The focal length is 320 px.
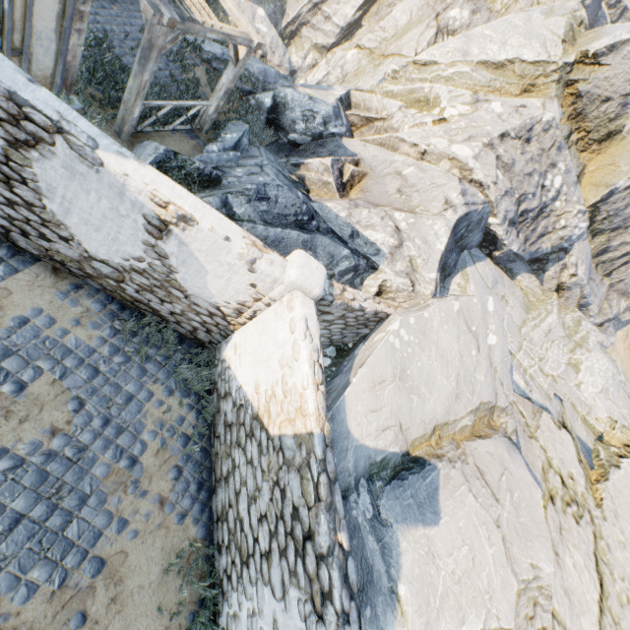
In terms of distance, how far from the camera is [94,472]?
191 inches

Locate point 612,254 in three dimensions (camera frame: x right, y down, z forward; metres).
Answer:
(18.80, -3.82, 19.89)

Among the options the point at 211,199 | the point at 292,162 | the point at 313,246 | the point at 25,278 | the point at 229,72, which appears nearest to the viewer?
the point at 25,278

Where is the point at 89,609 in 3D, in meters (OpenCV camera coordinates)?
(-3.06, 3.99, 4.26)

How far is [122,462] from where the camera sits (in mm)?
5152

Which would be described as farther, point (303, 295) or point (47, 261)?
point (47, 261)

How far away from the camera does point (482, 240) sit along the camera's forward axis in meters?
13.4

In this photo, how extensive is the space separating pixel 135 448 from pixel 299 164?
933 cm

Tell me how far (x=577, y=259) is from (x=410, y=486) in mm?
17467

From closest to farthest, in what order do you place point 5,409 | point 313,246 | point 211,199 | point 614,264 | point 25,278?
point 5,409
point 25,278
point 211,199
point 313,246
point 614,264

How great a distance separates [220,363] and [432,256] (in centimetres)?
615

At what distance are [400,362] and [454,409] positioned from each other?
1482 mm

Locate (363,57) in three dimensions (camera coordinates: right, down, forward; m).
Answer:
(3.29, -17.37, 21.25)

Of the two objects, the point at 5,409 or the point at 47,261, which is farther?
the point at 47,261

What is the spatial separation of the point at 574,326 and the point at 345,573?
15606mm

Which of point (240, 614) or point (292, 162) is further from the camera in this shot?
point (292, 162)

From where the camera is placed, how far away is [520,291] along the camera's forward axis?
14609 mm

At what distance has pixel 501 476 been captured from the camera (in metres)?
5.77

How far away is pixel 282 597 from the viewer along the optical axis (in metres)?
4.14

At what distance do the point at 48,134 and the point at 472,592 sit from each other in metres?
7.80

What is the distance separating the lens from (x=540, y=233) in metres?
14.6

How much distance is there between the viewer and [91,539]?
14.9 feet

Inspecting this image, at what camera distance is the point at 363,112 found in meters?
13.8
